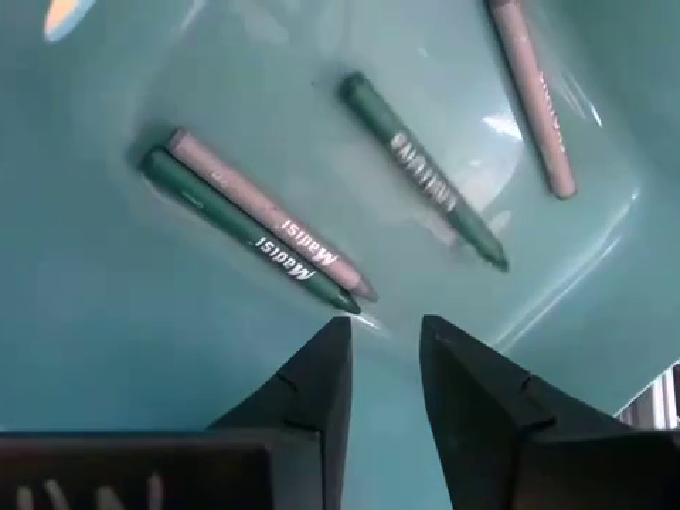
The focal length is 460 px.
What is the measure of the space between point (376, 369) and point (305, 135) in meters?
0.093

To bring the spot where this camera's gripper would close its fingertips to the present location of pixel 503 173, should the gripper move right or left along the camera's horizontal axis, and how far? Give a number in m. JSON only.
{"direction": "right", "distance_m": 0.049}

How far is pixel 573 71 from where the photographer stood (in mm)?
152

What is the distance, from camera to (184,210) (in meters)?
0.136

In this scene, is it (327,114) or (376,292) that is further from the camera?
(376,292)

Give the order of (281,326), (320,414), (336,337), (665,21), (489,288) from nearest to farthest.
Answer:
(320,414), (336,337), (665,21), (281,326), (489,288)

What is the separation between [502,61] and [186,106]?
9.7cm

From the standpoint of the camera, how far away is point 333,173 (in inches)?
5.73

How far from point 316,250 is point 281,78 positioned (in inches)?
2.11

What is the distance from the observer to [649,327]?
163 millimetres

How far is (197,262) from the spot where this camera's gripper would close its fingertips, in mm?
64

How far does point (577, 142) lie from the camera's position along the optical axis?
0.552 feet

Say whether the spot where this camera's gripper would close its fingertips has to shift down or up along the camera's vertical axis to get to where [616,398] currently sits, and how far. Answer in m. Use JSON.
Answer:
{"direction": "down", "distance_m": 0.030}

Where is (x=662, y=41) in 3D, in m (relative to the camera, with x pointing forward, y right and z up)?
(0.127, 0.089, 0.059)

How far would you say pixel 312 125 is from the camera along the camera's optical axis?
13.6 cm

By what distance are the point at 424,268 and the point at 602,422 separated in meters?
0.116

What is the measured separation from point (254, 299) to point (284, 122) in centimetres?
5.8

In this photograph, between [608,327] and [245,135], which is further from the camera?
[608,327]

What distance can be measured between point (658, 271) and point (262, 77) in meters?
0.155

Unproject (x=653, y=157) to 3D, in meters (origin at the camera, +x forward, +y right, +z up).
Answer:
(0.170, 0.117, 0.036)

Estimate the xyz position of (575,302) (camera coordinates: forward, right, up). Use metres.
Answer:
(0.185, 0.095, -0.019)

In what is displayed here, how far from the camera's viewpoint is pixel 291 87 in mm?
129

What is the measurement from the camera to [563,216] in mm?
182

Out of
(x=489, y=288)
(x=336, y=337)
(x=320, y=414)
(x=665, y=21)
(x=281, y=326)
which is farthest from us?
(x=489, y=288)

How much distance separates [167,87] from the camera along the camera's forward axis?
0.120 m

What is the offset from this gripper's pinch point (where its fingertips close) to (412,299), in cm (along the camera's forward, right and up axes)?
(6.9, 1.9, 0.3)
